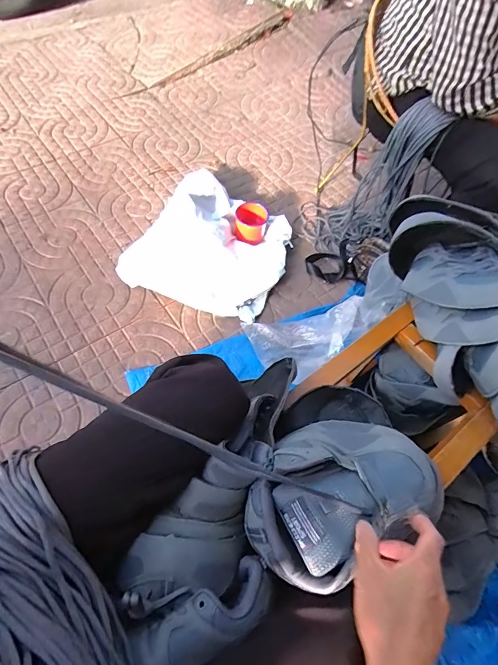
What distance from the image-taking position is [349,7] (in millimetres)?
1879

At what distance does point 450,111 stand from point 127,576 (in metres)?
0.994

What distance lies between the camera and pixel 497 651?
2.230 ft

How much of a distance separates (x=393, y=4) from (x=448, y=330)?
81.8 cm

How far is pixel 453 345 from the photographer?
1.629 feet

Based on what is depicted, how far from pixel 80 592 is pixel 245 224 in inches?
36.86

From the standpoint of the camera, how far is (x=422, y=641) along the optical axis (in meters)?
0.278

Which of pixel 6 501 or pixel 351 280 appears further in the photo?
pixel 351 280

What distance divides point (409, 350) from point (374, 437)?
0.216 metres

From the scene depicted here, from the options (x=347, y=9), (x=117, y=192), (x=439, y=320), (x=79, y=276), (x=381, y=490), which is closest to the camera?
(x=381, y=490)

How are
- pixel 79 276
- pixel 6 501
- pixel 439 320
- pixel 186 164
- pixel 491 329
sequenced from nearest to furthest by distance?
1. pixel 6 501
2. pixel 491 329
3. pixel 439 320
4. pixel 79 276
5. pixel 186 164

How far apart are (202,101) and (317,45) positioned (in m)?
0.680

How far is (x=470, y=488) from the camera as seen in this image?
0.685m

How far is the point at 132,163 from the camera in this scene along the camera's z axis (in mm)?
1255

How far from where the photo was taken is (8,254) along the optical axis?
1.025 meters

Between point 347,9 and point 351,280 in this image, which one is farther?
point 347,9

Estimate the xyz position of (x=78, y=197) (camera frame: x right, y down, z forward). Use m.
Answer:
(-0.559, -0.441, 1.156)

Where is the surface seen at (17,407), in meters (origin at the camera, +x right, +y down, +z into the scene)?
(-0.517, 0.166, 0.798)

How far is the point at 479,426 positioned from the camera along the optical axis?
0.544 m

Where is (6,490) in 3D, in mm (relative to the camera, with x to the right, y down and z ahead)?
(-233, 151, 345)

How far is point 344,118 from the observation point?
4.932ft

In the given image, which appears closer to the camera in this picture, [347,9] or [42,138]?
[42,138]

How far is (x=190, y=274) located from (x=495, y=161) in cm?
73.9
